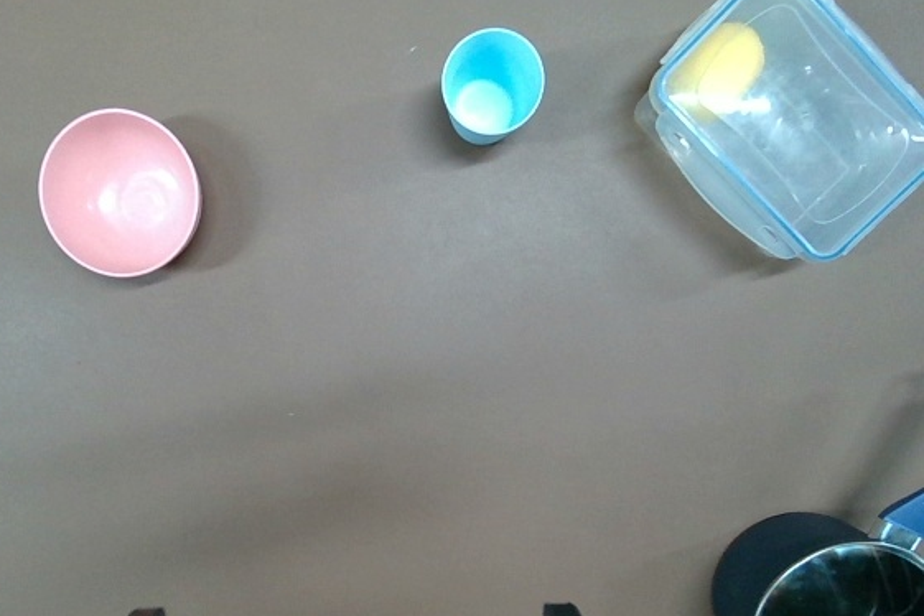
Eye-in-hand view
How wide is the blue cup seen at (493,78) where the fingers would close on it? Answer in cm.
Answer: 8.1
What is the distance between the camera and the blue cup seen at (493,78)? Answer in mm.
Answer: 538
